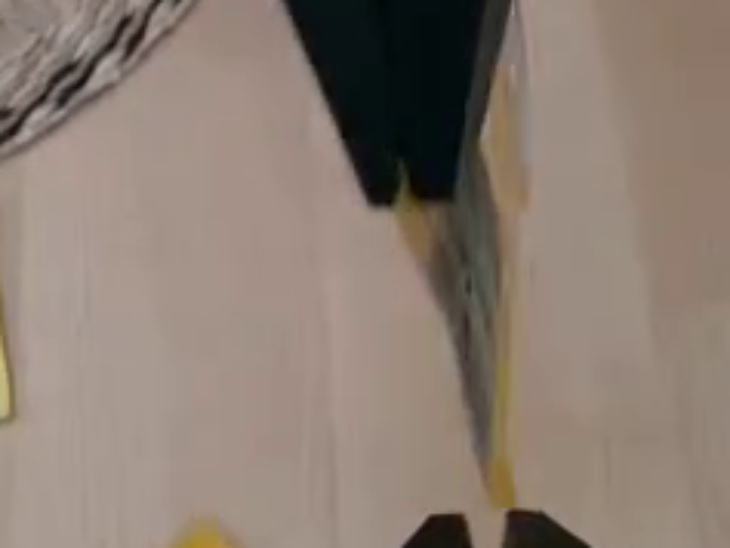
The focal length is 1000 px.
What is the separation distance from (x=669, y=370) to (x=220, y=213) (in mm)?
141

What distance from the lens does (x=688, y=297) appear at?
0.925ft

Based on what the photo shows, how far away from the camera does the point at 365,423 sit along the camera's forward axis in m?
0.277

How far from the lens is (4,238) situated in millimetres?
314

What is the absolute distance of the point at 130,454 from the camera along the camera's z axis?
0.920 feet

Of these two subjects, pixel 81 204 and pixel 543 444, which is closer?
pixel 543 444

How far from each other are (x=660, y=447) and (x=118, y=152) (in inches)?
7.41

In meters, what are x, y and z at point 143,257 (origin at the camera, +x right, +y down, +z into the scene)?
(-0.067, -0.004, 0.306)

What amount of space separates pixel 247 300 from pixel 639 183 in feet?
0.397

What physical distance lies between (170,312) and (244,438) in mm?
46

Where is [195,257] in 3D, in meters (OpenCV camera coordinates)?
(-0.051, -0.004, 0.304)

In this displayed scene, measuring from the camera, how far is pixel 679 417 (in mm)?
268

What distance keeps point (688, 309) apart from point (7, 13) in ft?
0.787

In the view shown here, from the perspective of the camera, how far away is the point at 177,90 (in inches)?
12.99

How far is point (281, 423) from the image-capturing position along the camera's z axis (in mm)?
280

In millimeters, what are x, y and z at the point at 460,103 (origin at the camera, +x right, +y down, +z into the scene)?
(9, -16, 99)

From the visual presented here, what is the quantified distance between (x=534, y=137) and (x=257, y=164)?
0.281ft

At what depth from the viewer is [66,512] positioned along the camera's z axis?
0.903 ft

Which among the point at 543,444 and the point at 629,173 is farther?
the point at 629,173

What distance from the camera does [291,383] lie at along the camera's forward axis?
0.284m
